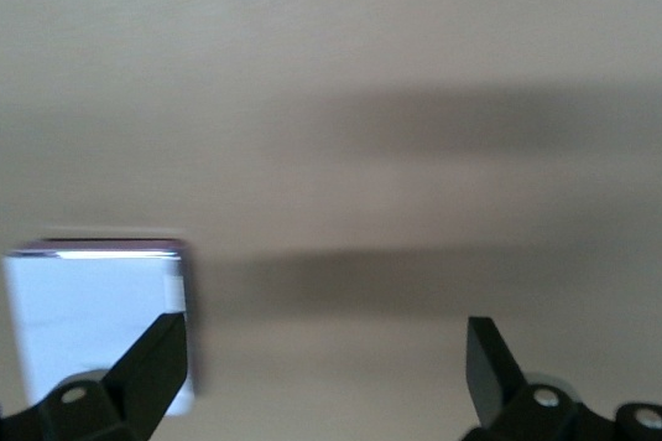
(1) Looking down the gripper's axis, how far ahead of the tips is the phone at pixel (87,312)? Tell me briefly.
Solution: 5.4cm more.
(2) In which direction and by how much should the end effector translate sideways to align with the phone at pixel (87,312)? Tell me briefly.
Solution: Around 11.6cm to the left.
